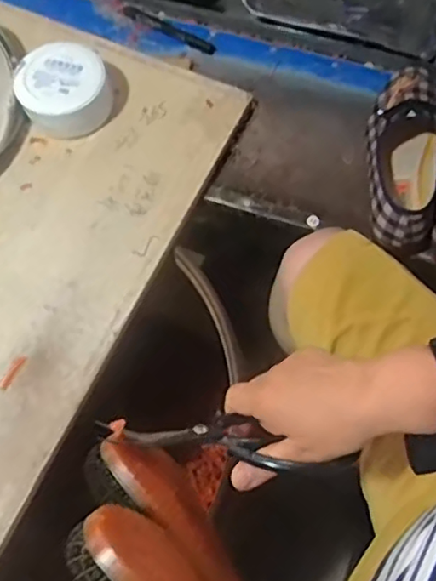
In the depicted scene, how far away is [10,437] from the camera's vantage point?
616mm

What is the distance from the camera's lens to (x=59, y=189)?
0.707 meters

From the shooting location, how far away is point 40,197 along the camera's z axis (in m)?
0.705

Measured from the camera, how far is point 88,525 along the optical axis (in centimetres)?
35.9

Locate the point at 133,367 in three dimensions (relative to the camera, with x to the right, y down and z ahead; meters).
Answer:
(-0.148, 0.136, 1.100)

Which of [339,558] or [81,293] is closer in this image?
[81,293]

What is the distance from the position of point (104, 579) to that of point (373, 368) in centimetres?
21.5

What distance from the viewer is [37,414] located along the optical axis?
0.621 m

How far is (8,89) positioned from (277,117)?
1.074ft

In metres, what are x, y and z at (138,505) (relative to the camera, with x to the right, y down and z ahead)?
(-0.052, 0.143, 0.416)

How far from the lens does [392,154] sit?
27.40 inches

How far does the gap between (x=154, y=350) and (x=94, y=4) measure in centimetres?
56.4

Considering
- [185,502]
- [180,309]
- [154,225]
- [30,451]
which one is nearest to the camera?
[185,502]

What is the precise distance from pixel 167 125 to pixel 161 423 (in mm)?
583

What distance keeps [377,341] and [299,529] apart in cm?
67.2

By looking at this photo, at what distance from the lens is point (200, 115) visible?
0.739 metres

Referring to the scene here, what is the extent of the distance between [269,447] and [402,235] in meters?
0.288

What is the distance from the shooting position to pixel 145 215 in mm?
688

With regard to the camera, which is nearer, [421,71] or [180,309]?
[421,71]

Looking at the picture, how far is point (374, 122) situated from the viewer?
703mm

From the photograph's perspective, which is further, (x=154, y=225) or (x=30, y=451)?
(x=154, y=225)

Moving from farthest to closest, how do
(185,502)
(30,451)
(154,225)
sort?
(154,225)
(30,451)
(185,502)

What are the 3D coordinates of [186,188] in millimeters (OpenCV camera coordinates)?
(-35, -117, 689)
